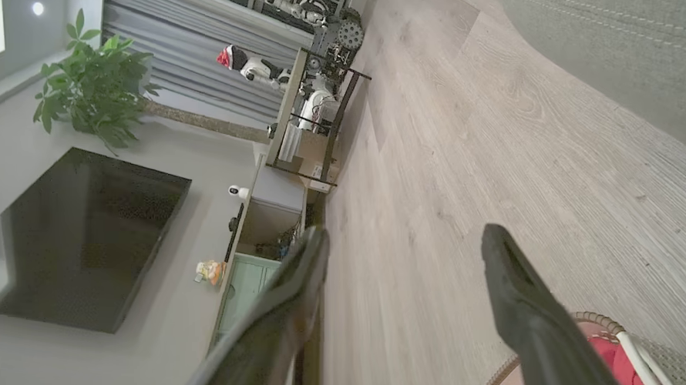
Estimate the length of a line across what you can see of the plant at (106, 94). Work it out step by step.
Physical size ~ 87.5 cm
Edges: (51, 62), (141, 115)
Apparent size = sqrt((141 - 51)**2 + (115 - 62)**2) = 104 px
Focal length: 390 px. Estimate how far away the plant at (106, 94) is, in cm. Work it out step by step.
Depth = focal length * physical size / apparent size = 390 * 87.5 / 104 = 328.1 cm
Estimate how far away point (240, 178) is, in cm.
302.8
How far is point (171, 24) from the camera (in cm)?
347.9
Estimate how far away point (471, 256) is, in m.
0.912
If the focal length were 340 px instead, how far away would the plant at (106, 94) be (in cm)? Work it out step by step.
Depth = focal length * physical size / apparent size = 340 * 87.5 / 104 = 286.1 cm
